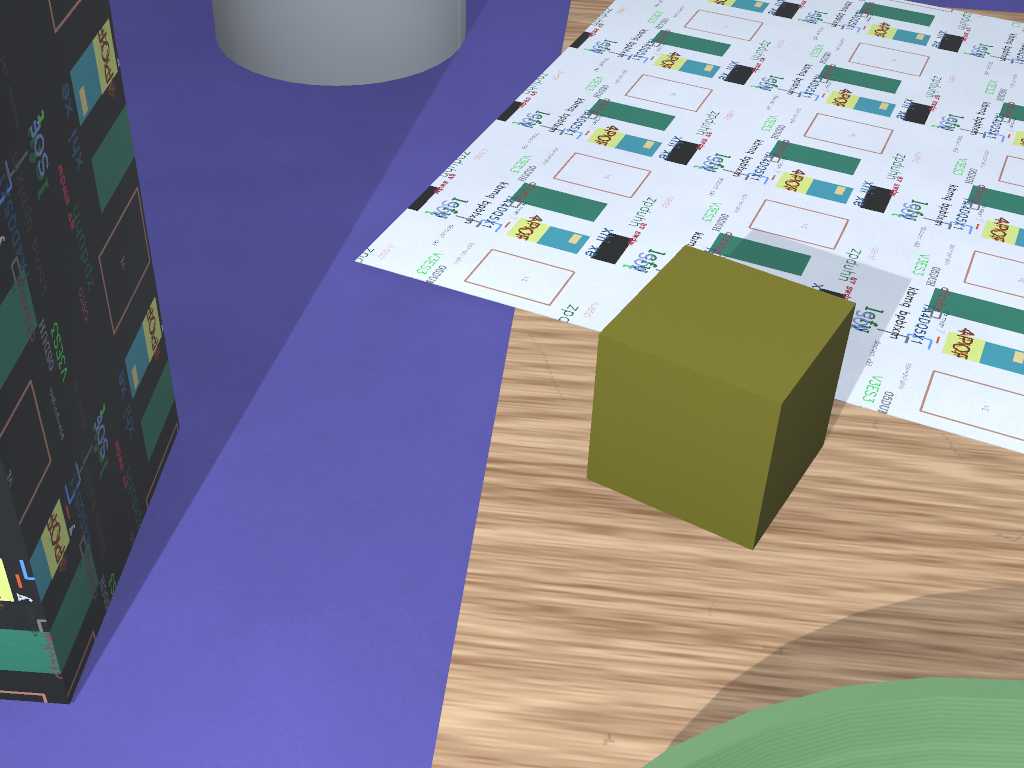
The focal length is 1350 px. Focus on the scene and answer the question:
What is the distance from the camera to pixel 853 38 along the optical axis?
1.346ft

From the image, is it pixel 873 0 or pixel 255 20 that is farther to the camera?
pixel 873 0

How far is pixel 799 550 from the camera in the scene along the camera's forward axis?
0.241 m

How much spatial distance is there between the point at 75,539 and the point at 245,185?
0.147 metres

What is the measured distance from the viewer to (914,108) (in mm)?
376

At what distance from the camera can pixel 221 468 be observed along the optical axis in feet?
0.839

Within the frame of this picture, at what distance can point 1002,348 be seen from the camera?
0.950 ft

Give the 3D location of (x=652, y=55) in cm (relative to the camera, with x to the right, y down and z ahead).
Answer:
(4.1, -9.6, 39.7)

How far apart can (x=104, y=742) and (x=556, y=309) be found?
0.135 m

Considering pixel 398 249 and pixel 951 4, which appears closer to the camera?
pixel 398 249

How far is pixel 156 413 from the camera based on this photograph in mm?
247

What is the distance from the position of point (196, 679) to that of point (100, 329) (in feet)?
0.190

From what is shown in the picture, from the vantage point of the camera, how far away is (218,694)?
21.5 centimetres

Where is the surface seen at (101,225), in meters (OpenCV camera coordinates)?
(-0.064, -0.025, 0.212)

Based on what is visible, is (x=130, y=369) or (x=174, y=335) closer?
(x=130, y=369)

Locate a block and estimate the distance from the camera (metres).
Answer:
[716,392], 0.226 metres

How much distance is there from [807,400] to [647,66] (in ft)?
0.598

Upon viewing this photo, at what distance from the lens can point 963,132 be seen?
1.199 feet
